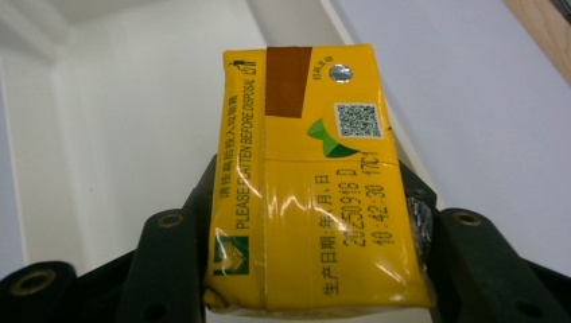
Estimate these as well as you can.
the yellow drink carton at (310, 182) vs the white plastic bin at (127, 101) closest ... The yellow drink carton
point (290, 76) vs point (22, 35) closest ... Point (290, 76)
point (454, 116) vs point (345, 248) closest ... Point (345, 248)
point (418, 151) vs point (245, 248) closest ... Point (245, 248)
point (306, 26) distance to camera ... 237 millimetres
distance between point (454, 116) and the yellow drink carton at (310, 182) ... 206 millimetres
measured distance point (345, 248) to the white plastic bin at (127, 101) ... 219 millimetres
